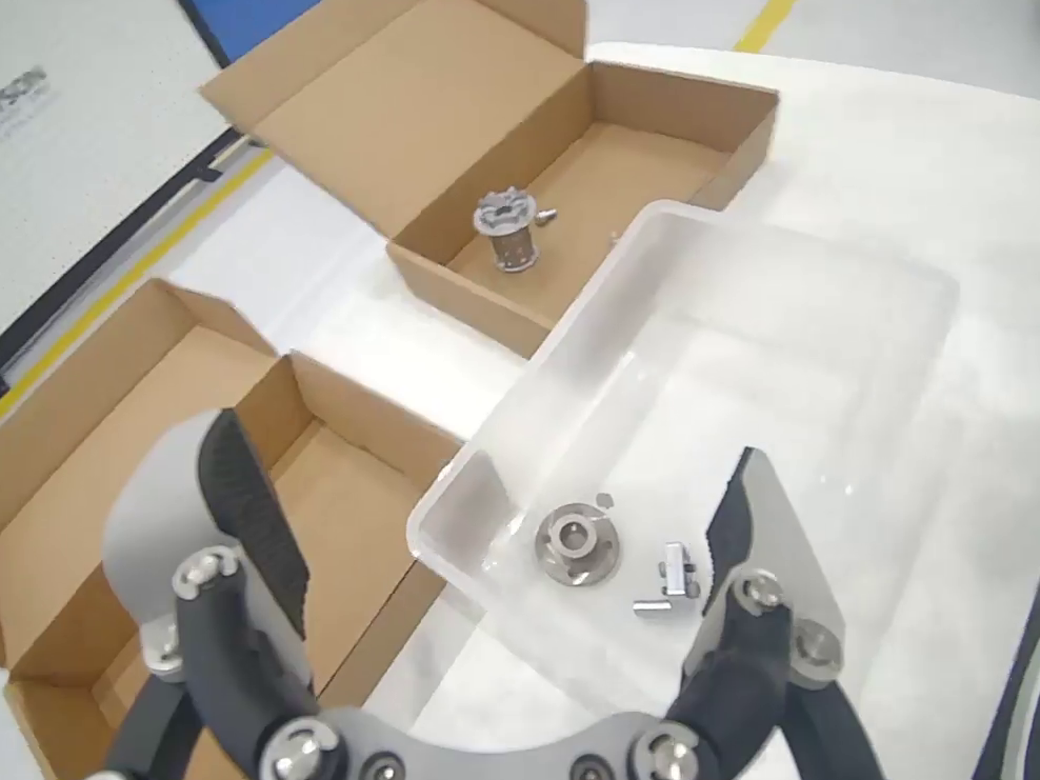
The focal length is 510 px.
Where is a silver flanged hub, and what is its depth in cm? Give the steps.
Location: (577, 542)
Opposite edges: (535, 544), (619, 544)
Apparent span = 619 - 535 = 84 px
Physical span ≈ 5.6 cm
Depth = focal length × physical span / apparent span = 510 × 5.6 / 84 = 34.0 cm
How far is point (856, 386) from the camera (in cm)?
34.9
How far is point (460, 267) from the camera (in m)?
0.503
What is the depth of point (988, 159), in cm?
40.3
